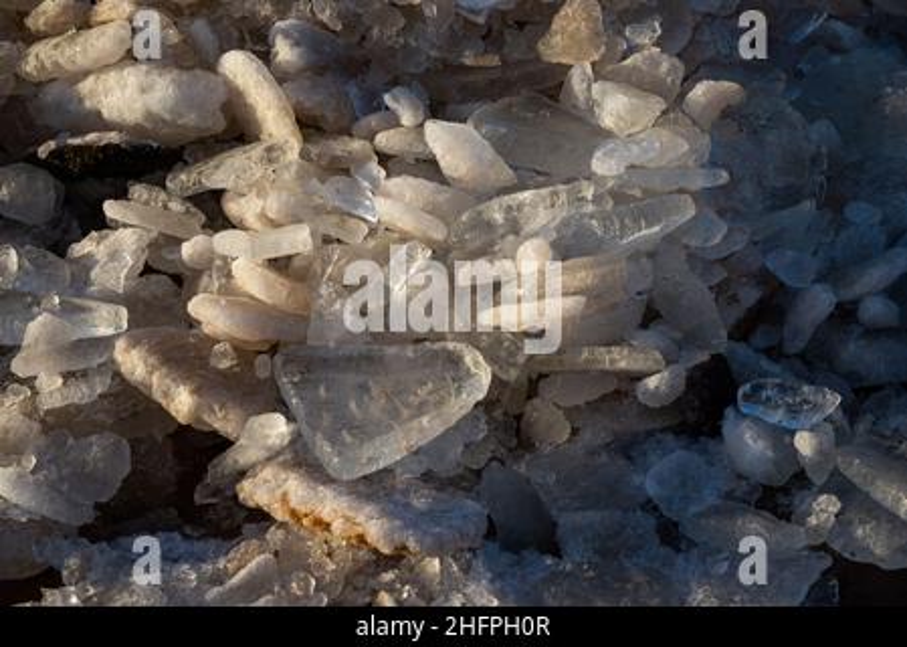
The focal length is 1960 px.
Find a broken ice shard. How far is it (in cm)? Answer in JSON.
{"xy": [378, 399], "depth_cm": 159.0}
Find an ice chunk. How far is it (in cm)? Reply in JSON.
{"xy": [366, 510], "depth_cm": 153.5}
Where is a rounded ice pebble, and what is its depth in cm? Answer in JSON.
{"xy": [786, 403], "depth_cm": 160.8}
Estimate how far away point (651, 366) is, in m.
1.625
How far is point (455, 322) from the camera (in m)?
1.625
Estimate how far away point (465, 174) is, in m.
1.685
